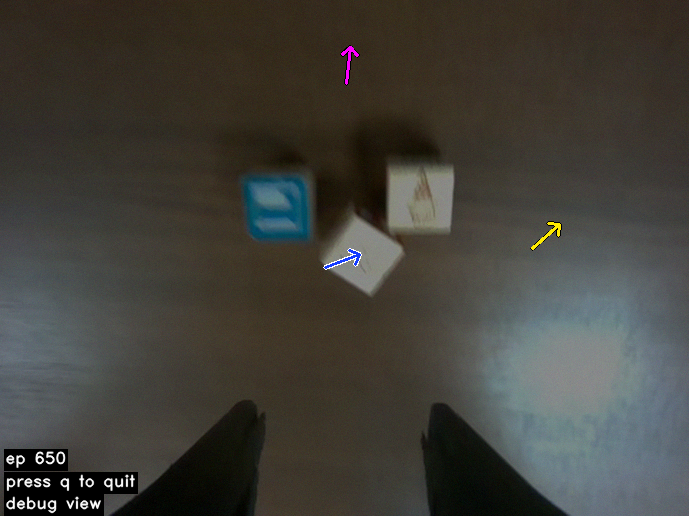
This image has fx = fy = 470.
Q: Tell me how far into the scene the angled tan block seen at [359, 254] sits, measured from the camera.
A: About 23.7 cm
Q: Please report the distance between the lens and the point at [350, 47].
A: About 23.3 cm
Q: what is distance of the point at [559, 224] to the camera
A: About 25.9 cm
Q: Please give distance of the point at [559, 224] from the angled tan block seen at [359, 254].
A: About 11.5 cm
